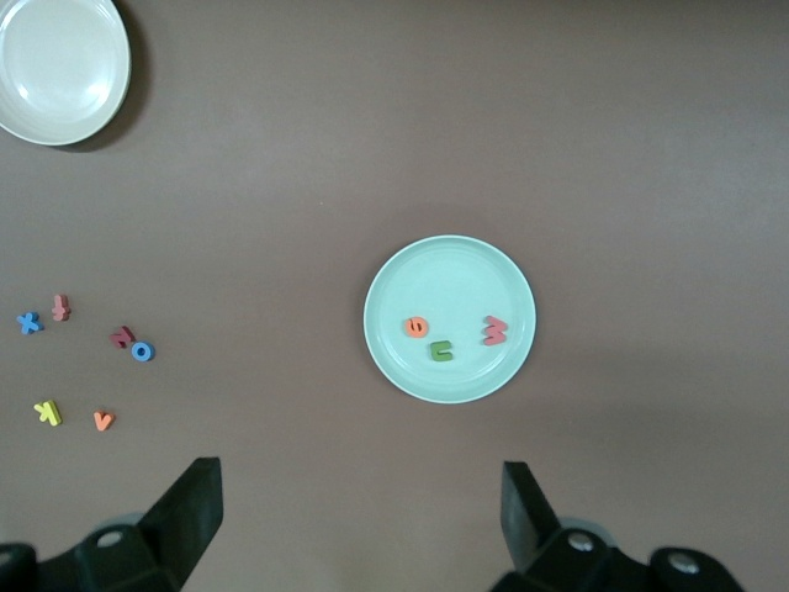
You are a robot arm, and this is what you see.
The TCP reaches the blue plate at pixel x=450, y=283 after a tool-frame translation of 7.7 cm right, 3.1 cm up and 40.6 cm forward.
